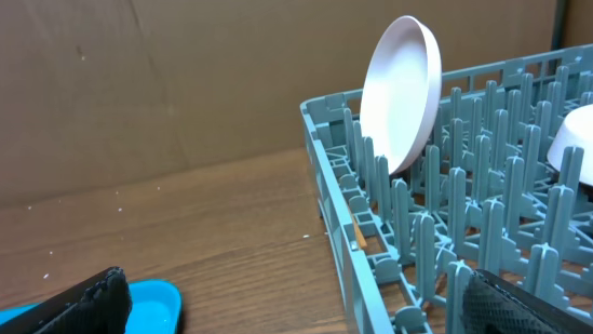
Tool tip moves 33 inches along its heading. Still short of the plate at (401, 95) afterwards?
no
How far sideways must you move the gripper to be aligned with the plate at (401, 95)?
It's 12.8 centimeters right.
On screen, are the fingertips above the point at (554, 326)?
Yes.
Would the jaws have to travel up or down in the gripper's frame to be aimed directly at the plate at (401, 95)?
Move down.
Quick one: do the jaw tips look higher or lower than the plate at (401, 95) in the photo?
The jaw tips are lower in the photo.
